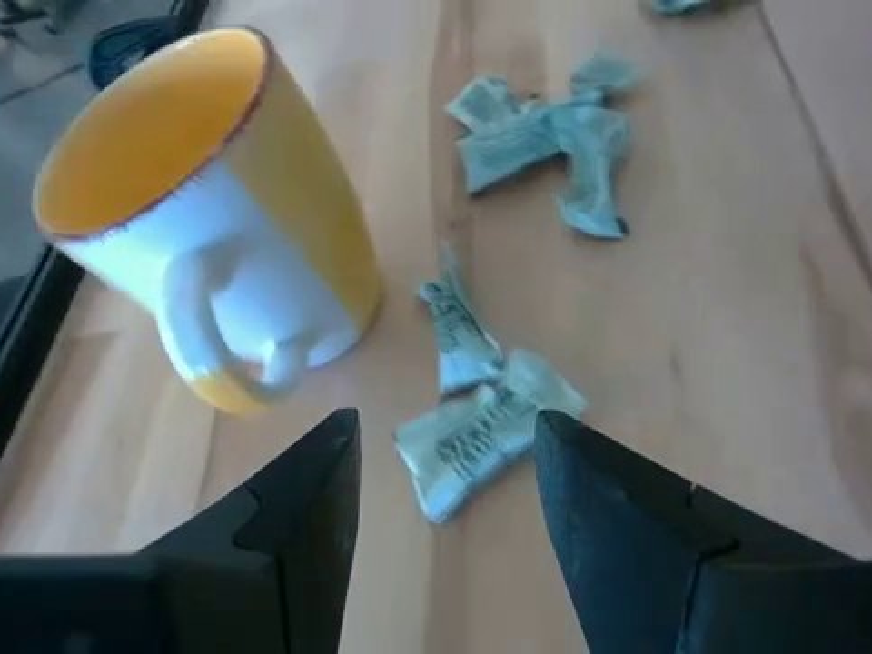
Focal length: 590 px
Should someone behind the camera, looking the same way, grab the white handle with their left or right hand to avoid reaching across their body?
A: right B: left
B
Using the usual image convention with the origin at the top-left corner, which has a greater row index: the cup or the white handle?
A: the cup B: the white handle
B
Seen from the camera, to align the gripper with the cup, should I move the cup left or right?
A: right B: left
A
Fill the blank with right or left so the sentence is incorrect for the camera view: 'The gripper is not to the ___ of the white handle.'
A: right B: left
A
